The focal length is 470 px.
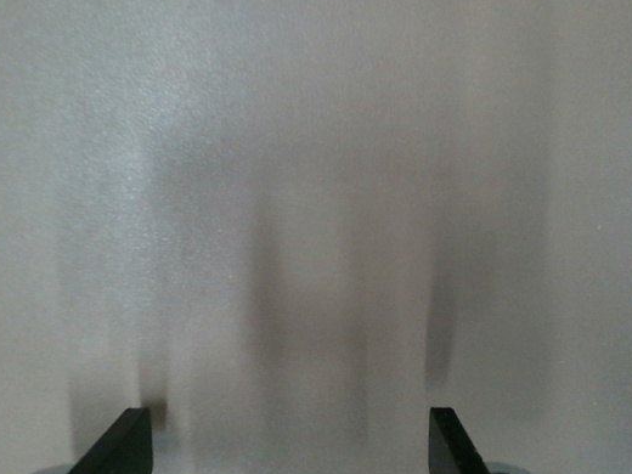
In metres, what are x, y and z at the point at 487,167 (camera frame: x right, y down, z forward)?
(0.058, -0.023, 0.157)

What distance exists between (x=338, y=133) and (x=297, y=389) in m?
0.09

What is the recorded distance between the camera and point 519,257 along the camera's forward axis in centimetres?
16.0

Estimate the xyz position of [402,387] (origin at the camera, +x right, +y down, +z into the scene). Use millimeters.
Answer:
(30, 51, 160)

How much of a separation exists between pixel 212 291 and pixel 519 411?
0.12 m

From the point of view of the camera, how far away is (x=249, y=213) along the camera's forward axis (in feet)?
0.49

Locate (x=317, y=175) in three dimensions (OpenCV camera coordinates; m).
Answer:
(0.001, -0.020, 0.151)

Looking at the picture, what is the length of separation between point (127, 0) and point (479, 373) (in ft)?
0.54

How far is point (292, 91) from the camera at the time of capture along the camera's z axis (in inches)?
5.85

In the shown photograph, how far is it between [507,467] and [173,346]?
0.408 ft

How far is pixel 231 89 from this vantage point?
14.7cm

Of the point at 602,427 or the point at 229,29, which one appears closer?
the point at 229,29

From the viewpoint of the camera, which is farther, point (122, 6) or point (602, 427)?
point (602, 427)

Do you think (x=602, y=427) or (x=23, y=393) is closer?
(x=23, y=393)

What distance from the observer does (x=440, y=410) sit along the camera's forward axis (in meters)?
0.14

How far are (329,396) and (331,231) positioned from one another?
5.6cm

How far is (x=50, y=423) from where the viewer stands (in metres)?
0.15

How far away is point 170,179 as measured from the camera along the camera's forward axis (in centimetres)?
14.7

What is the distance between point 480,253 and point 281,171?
0.237 feet

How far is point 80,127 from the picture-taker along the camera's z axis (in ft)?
0.47

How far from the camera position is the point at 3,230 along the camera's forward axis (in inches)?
5.64
